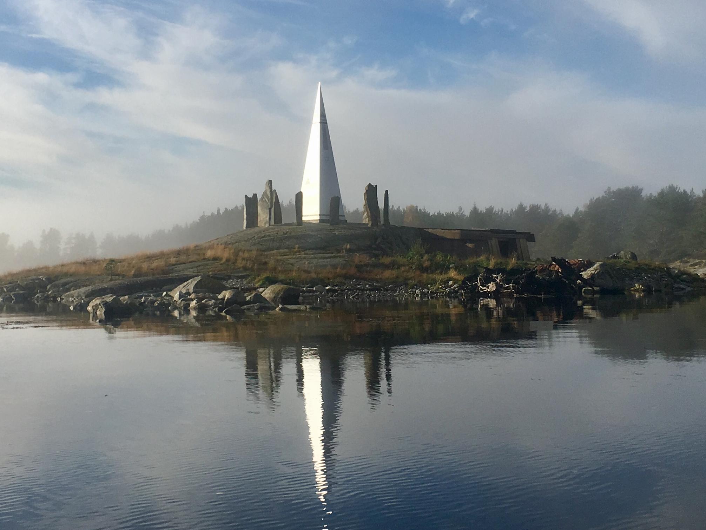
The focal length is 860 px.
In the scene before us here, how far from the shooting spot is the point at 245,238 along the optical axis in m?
56.6

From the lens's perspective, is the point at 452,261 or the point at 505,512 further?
the point at 452,261

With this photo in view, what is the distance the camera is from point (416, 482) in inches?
394

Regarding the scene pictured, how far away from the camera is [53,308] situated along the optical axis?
44501 mm

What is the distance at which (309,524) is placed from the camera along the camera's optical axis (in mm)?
8625

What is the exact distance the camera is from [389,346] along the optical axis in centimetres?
2244

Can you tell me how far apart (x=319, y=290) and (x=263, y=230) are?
15.2 metres

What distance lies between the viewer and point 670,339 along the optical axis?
24.2 m

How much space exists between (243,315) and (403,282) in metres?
15.3

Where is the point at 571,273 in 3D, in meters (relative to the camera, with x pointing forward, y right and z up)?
(50.65, 12.71, -0.41)

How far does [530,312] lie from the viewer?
116ft

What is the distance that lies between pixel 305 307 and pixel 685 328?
16306mm

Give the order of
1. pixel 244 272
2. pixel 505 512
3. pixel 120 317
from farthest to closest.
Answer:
pixel 244 272 → pixel 120 317 → pixel 505 512

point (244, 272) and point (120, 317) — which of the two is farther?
point (244, 272)

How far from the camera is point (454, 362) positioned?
19.5m

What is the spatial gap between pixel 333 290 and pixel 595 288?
637 inches

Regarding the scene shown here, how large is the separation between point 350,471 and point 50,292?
46817 millimetres

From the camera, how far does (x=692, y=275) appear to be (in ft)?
205

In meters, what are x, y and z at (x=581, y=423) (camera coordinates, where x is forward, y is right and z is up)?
(13.00, 3.35, -2.30)

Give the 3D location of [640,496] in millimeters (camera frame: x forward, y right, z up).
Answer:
(9477, 3030, -2421)

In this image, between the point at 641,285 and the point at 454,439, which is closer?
the point at 454,439

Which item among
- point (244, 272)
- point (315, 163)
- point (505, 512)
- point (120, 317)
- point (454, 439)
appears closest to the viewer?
point (505, 512)

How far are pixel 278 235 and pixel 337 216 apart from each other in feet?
22.9
